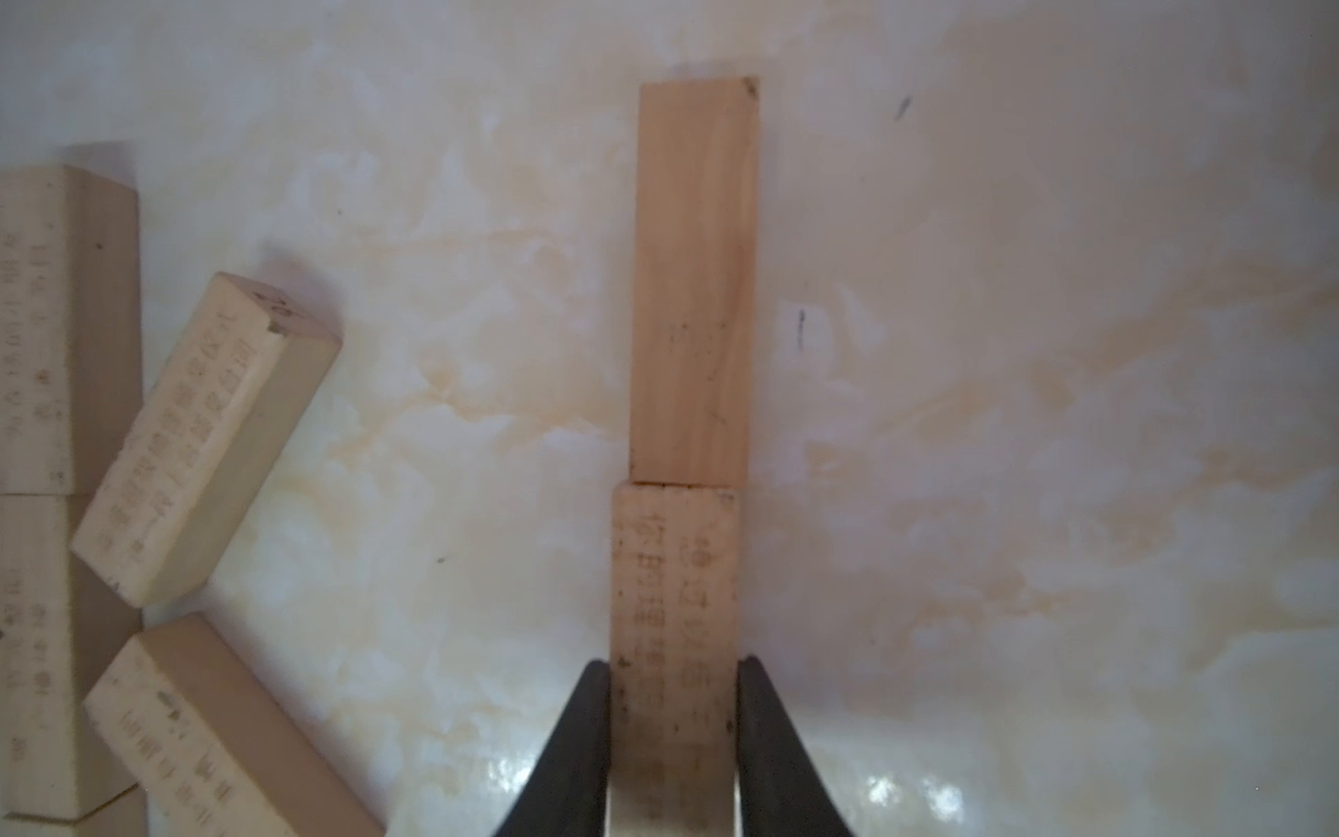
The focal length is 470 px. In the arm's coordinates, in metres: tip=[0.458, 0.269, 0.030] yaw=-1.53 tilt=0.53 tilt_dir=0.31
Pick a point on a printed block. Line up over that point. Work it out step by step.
Printed block: pixel (674, 580)
Going straight down, the gripper lands at: (666, 687)
Offset right in the image ≈ 0.002 m
Offset up in the image ≈ 0.022 m
Image right, in the arm's axes = (cos(yaw), sin(yaw)) = (cos(-1.53), sin(-1.53)) = (0.041, -0.999)
Image up, in the arm's axes = (-sin(yaw), cos(yaw)) = (0.999, 0.041)
Move = offset right * image right + offset up * image up = 0.002 * (0.041, -0.999) + 0.022 * (0.999, 0.041) = (0.022, -0.001) m
Target = tip + move = (0.458, 0.269) + (0.022, -0.001) = (0.480, 0.268) m
Length of the move = sqrt(0.022^2 + (-0.001)^2) = 0.022 m
Already lined up (within 0.02 m)? 0.022 >= 0.02, so no
